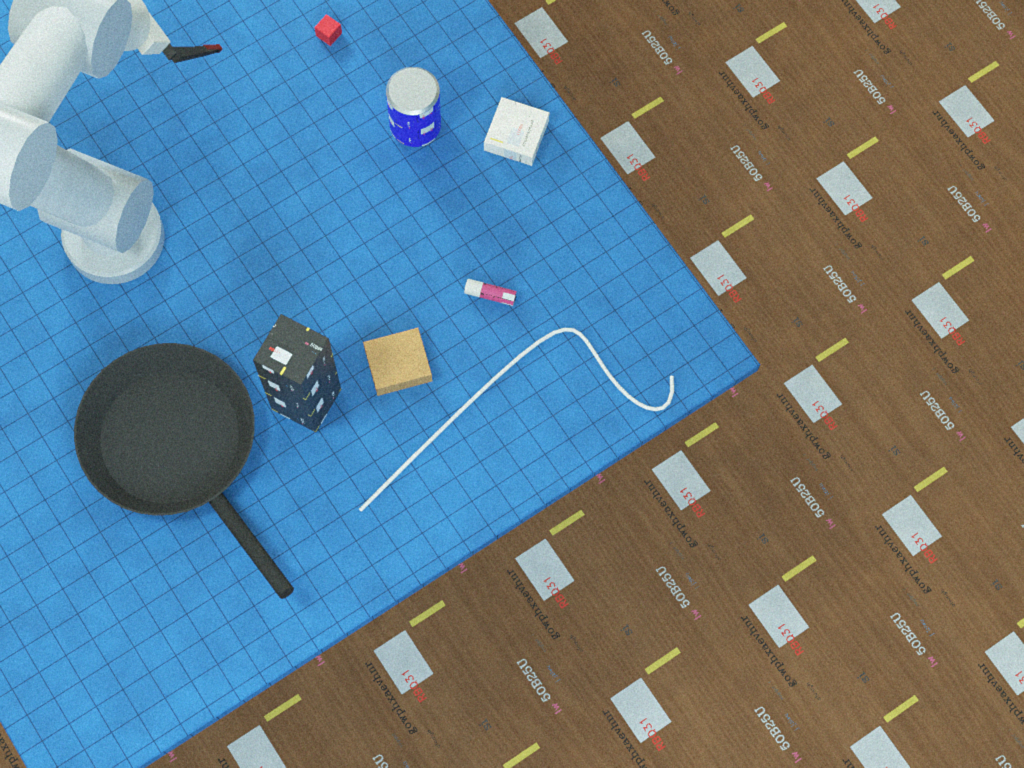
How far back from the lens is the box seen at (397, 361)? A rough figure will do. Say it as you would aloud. Two hundred forty-one centimetres
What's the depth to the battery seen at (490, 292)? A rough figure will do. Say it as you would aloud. Two hundred forty-six centimetres
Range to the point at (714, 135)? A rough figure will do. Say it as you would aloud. Three hundred fifty-two centimetres
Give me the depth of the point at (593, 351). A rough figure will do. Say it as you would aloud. Two hundred forty-five centimetres
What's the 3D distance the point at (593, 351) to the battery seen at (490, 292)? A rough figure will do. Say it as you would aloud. Sixteen centimetres
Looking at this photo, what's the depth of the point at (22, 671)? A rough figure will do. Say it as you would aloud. Two hundred thirty centimetres
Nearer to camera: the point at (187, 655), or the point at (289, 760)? The point at (187, 655)
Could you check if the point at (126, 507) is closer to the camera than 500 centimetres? Yep
